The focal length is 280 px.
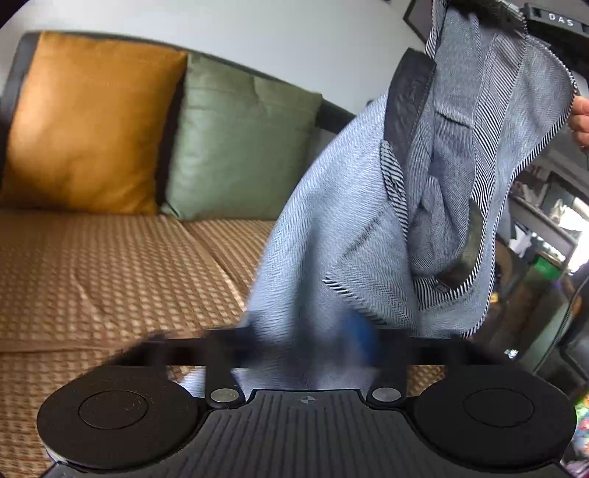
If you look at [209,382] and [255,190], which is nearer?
[209,382]

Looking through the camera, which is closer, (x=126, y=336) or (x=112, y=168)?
(x=126, y=336)

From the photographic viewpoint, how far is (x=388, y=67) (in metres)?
0.952

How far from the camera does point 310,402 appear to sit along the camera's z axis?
0.058m

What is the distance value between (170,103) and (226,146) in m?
0.179

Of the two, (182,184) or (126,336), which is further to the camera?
(182,184)

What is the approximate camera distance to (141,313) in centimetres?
31.7

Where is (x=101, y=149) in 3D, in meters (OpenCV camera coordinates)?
(-0.421, -0.210, 0.425)

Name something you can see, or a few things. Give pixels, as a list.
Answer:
- grey garment (331, 239)

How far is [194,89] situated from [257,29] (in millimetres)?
354

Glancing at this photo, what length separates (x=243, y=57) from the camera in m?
0.671

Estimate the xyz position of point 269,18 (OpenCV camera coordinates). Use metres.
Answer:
(-0.108, -0.732, 0.623)

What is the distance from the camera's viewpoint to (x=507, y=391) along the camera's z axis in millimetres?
50

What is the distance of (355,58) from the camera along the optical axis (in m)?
0.856

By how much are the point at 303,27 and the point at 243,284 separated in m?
0.848

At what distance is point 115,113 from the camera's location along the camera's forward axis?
0.415 meters

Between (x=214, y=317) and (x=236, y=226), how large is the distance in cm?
33.3

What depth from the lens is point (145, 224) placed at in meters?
0.523
